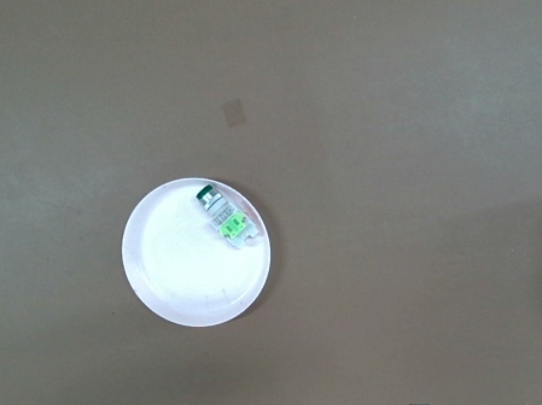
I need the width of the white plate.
184 mm

